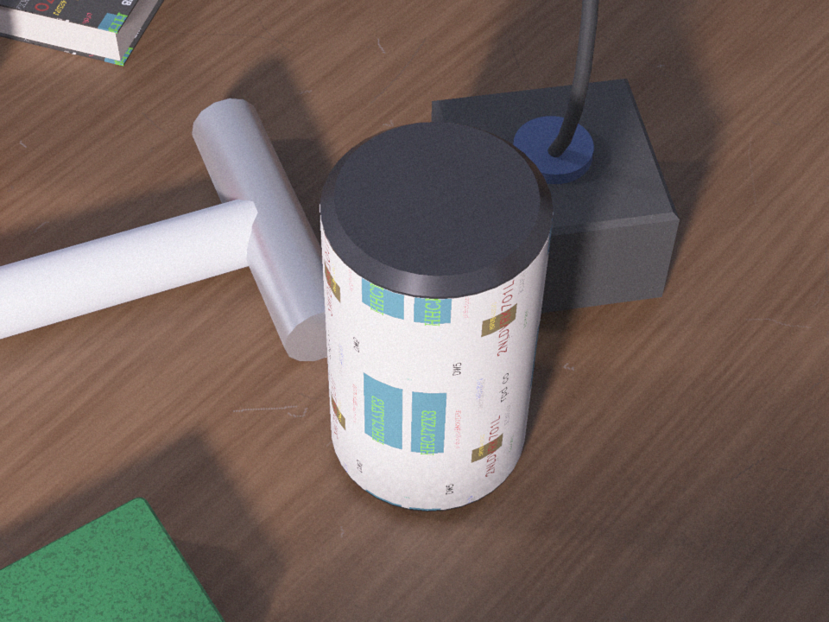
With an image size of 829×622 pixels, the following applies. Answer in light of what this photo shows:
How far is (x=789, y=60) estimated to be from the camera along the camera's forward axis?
2.128 feet

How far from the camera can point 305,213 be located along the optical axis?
1.946ft

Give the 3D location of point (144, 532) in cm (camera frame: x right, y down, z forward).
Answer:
(-8.3, 6.8, 48.0)

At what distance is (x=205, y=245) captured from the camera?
1.817 feet

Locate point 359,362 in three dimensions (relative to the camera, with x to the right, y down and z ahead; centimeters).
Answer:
(-1.6, 1.5, 45.7)

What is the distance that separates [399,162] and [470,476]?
0.11m

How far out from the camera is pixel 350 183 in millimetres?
438

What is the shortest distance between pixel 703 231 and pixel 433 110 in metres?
0.11

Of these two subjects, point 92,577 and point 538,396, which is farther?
point 538,396

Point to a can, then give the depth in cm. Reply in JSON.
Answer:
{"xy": [433, 309], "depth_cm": 42.3}

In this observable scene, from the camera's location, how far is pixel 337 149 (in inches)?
24.17

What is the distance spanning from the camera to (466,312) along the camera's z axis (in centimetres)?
42.6

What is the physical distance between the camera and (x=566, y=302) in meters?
0.56

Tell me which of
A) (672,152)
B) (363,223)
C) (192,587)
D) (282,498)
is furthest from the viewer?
(672,152)

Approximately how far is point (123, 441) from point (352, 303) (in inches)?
5.18

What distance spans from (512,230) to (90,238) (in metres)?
0.22

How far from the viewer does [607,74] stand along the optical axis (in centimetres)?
64.2

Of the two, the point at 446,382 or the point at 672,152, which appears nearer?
the point at 446,382
